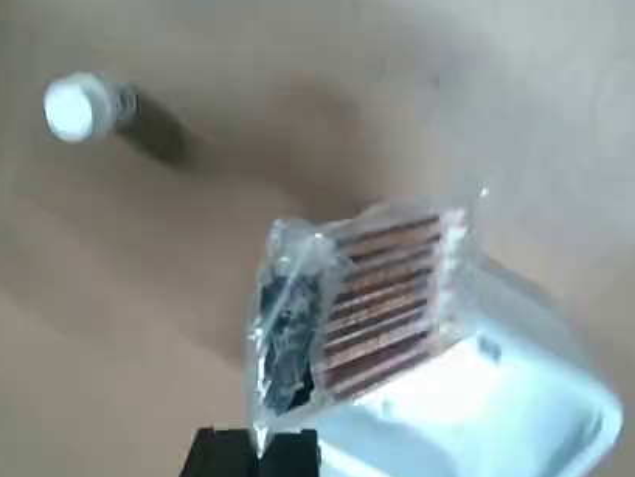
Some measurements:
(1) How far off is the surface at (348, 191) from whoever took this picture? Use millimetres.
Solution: 386 millimetres.
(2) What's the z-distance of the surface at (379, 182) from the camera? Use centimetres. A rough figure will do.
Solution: 38 centimetres.
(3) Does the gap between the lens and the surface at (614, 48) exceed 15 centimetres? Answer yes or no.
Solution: Yes.
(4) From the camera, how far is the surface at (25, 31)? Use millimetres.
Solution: 384 millimetres.
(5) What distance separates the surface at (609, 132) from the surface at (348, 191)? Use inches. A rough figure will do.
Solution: 6 inches.
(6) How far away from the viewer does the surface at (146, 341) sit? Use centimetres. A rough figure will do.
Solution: 44 centimetres.
